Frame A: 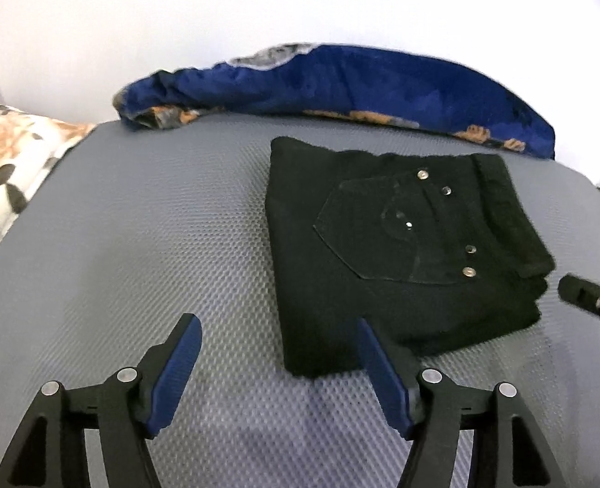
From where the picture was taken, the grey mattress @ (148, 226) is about 263 millimetres away.
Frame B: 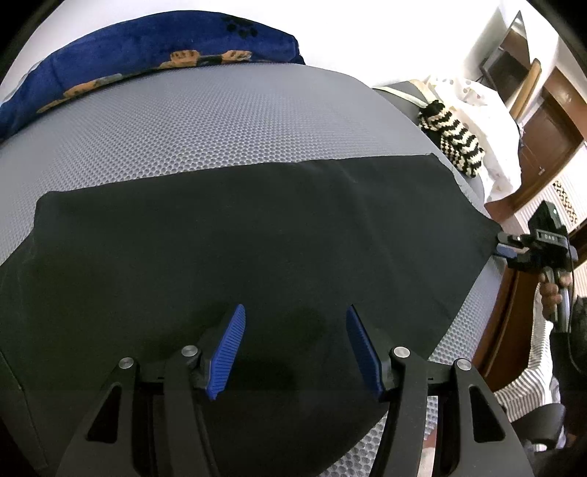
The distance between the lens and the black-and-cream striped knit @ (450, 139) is 498 millimetres.
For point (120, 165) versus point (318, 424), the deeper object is point (120, 165).
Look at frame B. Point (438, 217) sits 226 millimetres from the camera.
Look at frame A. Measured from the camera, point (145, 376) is 69 millimetres away.
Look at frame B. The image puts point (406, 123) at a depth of 387 millimetres.
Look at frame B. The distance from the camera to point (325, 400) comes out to 106 millimetres.
